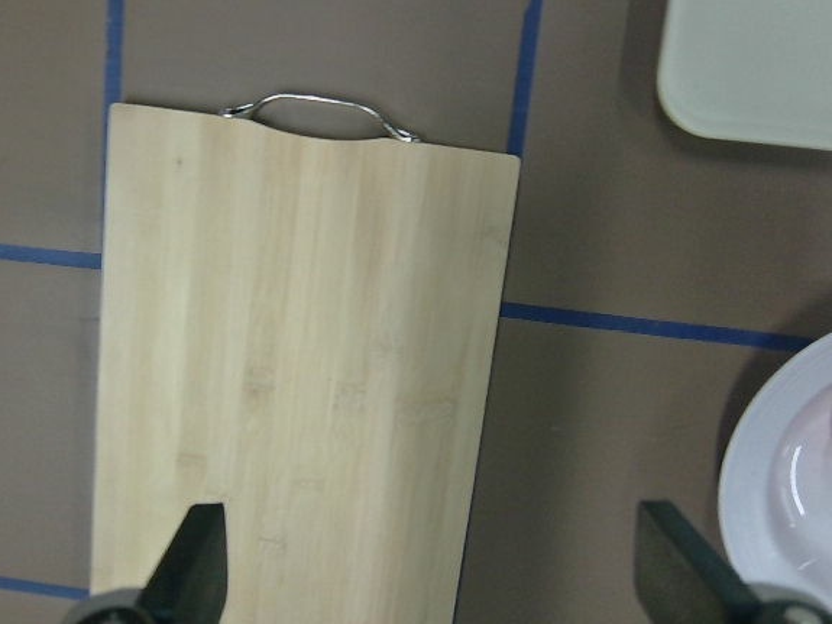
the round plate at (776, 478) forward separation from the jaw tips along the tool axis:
24.8 cm
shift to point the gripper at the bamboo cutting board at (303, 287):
Left 5.7 cm, up 2.4 cm
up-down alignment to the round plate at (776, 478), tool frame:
Down 9.5 cm
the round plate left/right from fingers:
Right 23.6 cm
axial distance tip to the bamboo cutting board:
25.7 cm
